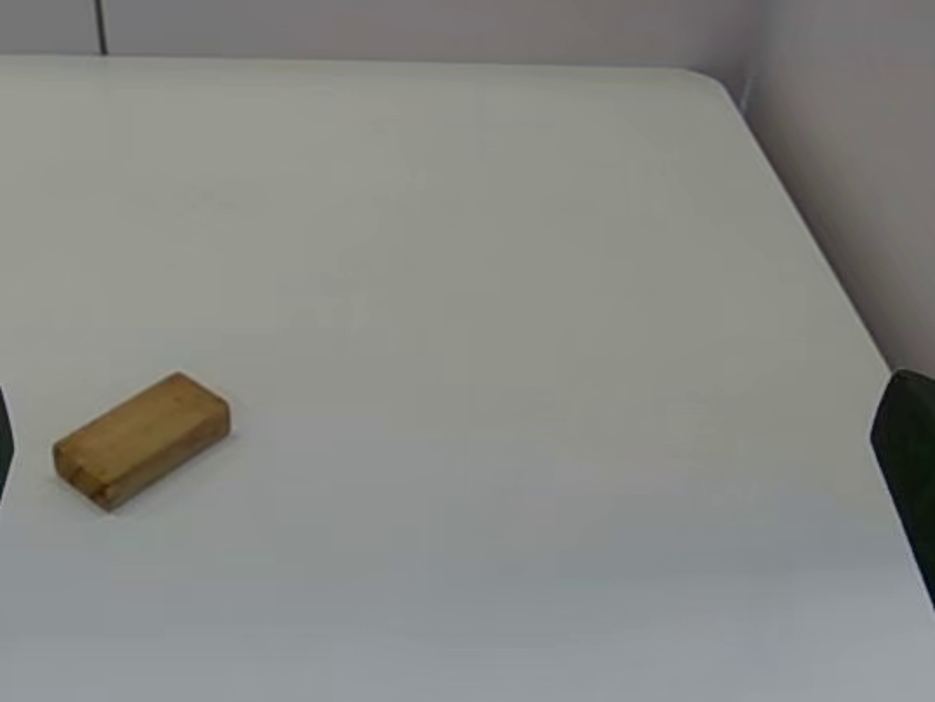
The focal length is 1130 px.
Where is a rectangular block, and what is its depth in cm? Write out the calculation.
Pixel: (141, 441)
Opposite edges: (71, 485), (215, 391)
Size in pixels = √((215 - 71)² + (485 - 391)²) = 172 px
True size ≈ 6.3 cm
Depth = focal length × true size / size in pixels = 1130 × 6.3 / 172 = 41.4 cm
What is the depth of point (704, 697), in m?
0.33
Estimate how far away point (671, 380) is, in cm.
45.0
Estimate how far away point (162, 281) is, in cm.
50.1
